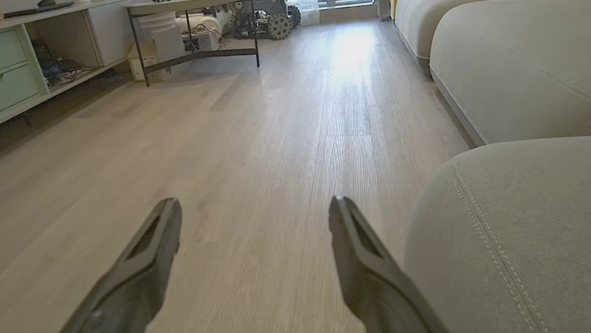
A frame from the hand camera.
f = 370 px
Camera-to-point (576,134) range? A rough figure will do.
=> 648 mm
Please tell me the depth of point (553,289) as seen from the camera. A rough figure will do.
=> 297 mm
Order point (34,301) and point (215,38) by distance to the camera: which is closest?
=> point (34,301)
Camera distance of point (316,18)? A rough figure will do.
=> 3628 mm
